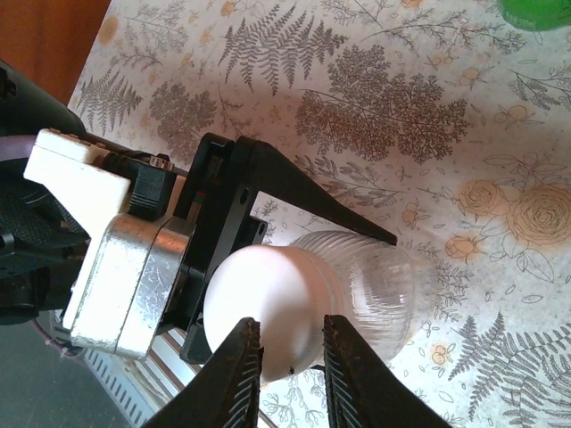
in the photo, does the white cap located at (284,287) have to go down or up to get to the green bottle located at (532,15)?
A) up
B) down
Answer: A) up
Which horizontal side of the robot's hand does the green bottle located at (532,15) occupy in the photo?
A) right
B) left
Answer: A) right
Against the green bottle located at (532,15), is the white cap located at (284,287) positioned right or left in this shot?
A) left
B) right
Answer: A) left
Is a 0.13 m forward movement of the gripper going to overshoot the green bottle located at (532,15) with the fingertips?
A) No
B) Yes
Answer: A) No
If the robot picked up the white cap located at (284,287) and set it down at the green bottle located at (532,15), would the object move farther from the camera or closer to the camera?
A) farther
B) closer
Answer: A) farther
